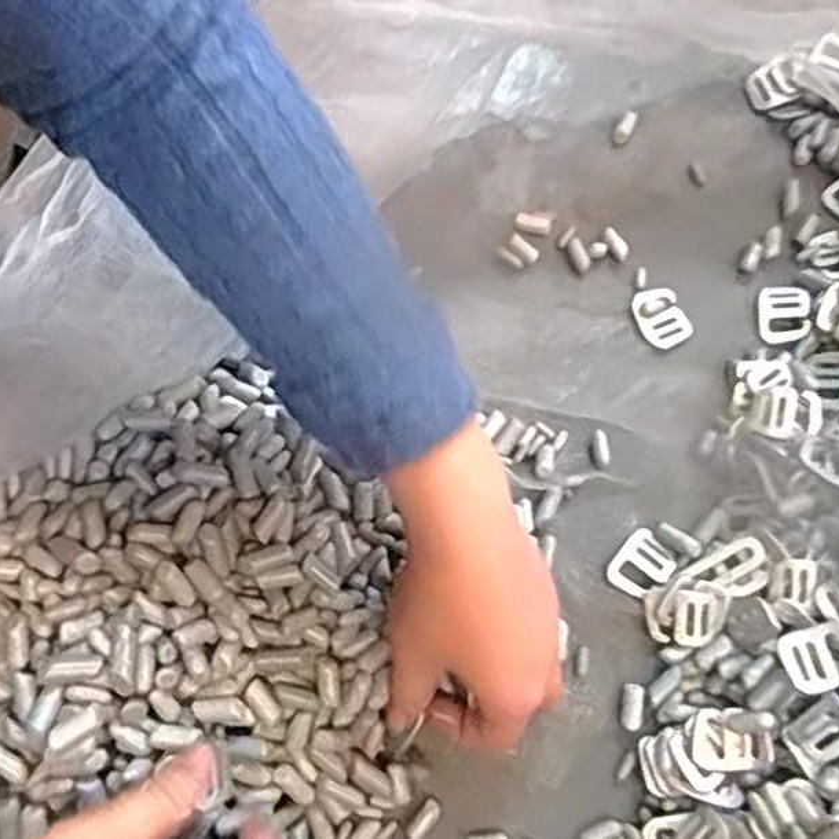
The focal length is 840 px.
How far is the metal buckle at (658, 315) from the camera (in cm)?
45.9
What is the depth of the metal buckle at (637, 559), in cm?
41.3
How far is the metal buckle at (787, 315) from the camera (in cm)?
46.3
